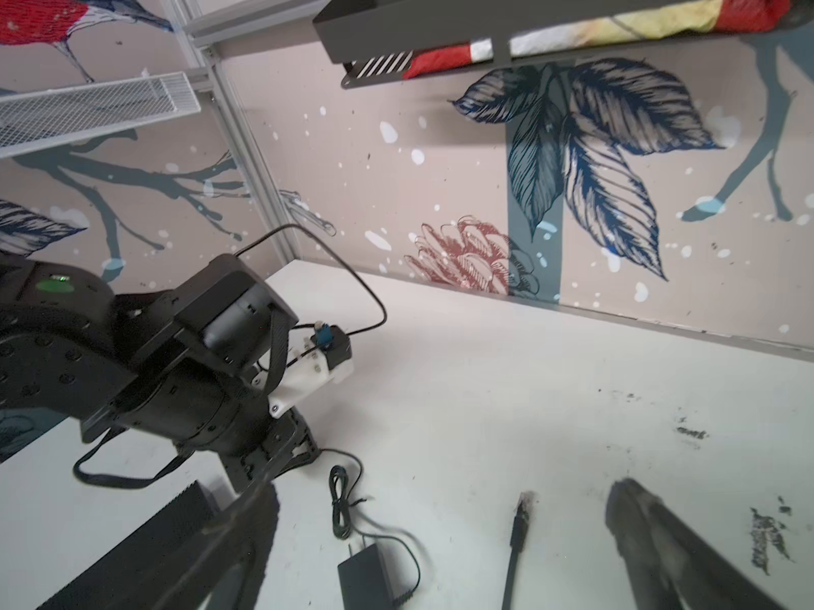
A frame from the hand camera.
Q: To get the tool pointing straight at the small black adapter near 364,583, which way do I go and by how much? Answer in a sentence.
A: Jog 6.2 centimetres left and 22.1 centimetres down.
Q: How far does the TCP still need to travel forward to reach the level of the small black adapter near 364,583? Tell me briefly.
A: 8.6 centimetres from the fingertips.
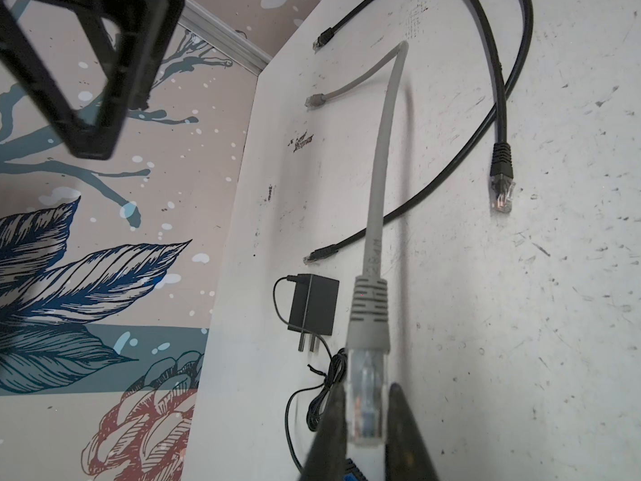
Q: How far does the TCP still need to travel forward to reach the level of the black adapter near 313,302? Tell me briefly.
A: 15.3 centimetres from the fingertips.
